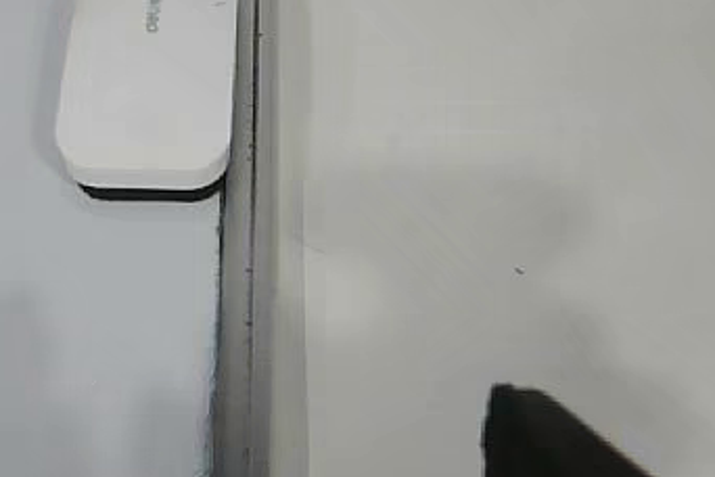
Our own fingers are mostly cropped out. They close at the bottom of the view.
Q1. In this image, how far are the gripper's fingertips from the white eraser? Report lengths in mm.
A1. 267

